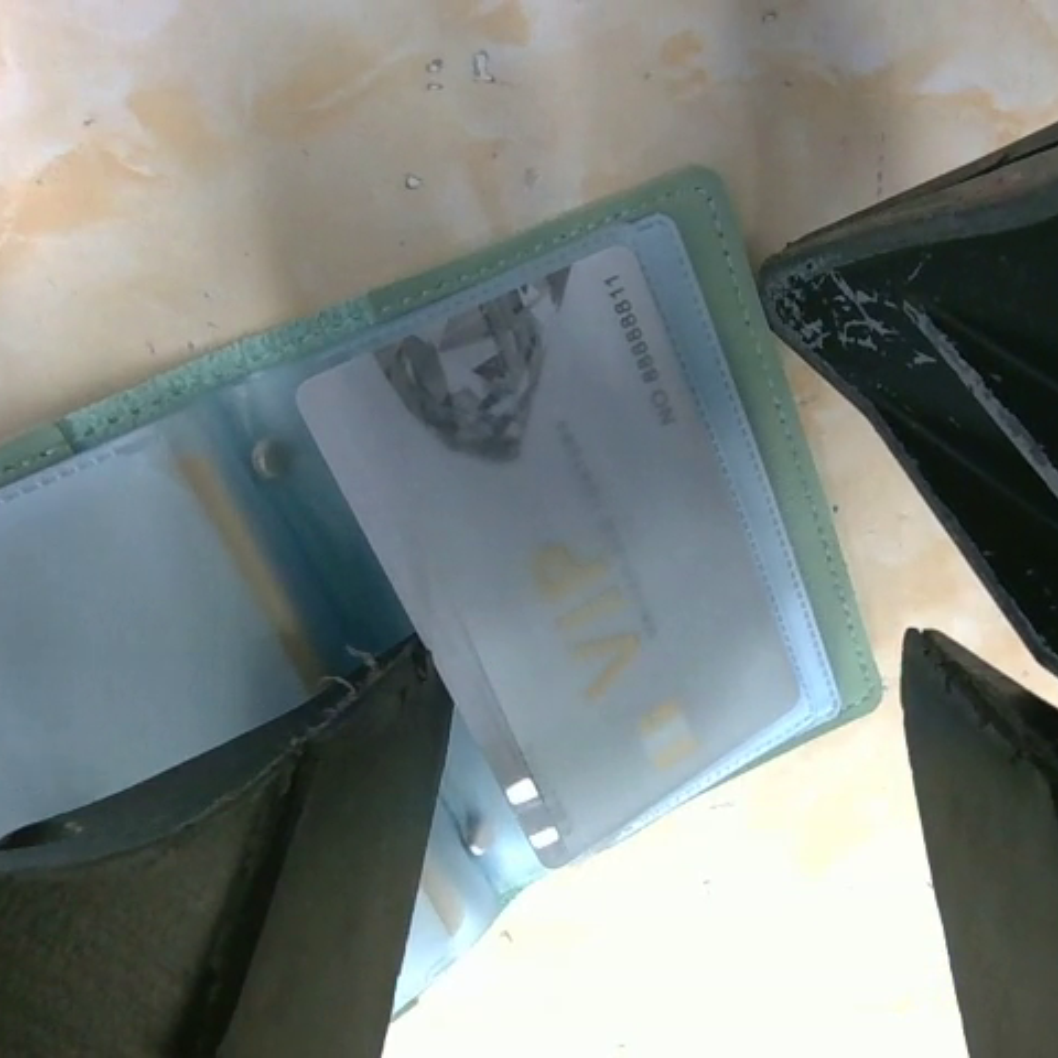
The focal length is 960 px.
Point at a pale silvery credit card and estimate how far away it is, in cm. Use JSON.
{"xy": [519, 450], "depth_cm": 14.3}
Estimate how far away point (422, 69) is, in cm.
13.2
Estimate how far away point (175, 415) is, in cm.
13.1
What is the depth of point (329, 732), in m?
0.10
